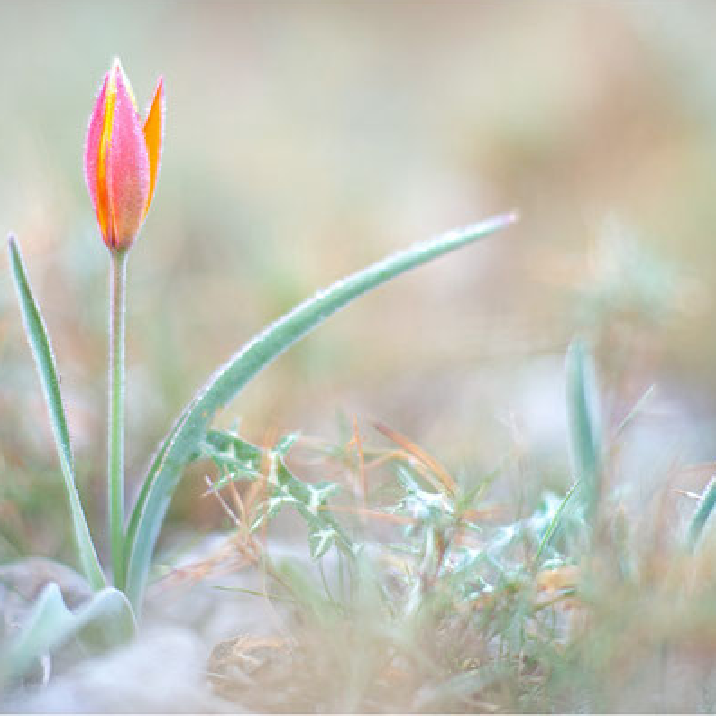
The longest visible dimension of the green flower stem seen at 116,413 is 6 centimeters.
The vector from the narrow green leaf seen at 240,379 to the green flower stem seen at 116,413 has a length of 2 centimeters.
